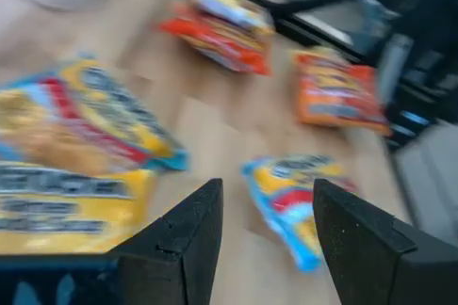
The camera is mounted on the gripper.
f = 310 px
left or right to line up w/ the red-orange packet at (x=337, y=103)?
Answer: Right, that's it.
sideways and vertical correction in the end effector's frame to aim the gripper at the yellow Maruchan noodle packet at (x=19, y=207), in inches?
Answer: Shift 5.0 in to the left and 1.3 in down.
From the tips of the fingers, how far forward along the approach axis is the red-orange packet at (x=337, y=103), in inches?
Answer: 12.3 in.
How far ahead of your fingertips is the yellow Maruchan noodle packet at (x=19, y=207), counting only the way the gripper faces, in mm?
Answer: Estimated 39 mm.
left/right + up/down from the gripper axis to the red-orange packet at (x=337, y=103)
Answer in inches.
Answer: In the gripper's frame, pointing the fingers straight at the red-orange packet at (x=337, y=103) calls for a shift of 4.8 in to the right and 1.6 in down.
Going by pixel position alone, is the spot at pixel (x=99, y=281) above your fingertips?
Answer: No.
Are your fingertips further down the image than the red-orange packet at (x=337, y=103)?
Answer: Yes.
